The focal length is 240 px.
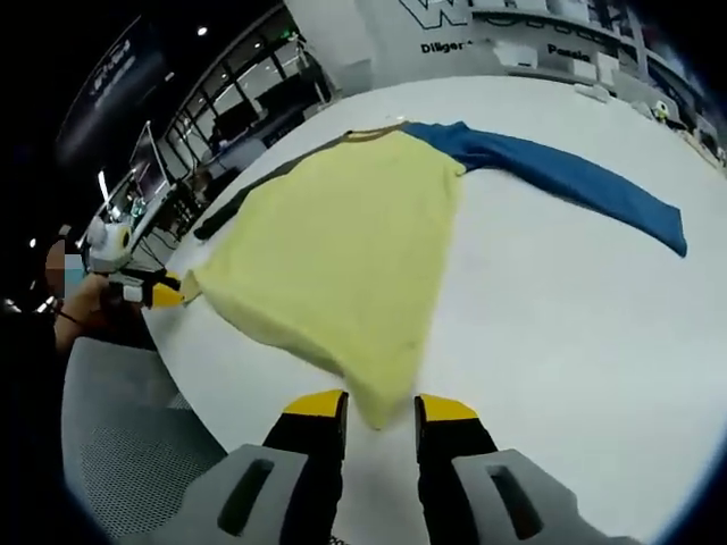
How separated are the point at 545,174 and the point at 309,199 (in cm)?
28.0

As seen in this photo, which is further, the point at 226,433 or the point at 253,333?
the point at 253,333

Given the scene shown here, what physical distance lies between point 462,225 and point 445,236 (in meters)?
0.020

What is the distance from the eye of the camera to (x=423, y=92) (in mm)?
548

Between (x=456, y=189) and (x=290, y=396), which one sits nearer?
(x=290, y=396)

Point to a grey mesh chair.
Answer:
(125, 432)

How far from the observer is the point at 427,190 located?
0.722ft

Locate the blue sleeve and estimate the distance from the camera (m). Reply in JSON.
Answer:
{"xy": [568, 176], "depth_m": 0.170}

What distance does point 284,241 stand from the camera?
0.830 ft

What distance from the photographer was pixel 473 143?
0.243 meters

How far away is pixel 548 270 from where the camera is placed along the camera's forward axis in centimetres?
13.5

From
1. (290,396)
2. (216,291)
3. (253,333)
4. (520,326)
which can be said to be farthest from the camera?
(216,291)

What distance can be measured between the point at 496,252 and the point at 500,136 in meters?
0.218

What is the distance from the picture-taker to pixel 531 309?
12.6 centimetres

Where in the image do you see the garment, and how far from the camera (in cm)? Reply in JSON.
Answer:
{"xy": [341, 239], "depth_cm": 22.0}

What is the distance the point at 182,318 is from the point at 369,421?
0.311 meters

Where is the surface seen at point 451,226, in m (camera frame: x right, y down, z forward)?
(0.061, -0.047, 0.184)

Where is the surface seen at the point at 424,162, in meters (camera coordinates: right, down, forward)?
(0.056, -0.143, 0.253)

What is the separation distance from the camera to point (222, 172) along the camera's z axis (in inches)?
82.07

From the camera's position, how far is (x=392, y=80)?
1.842m
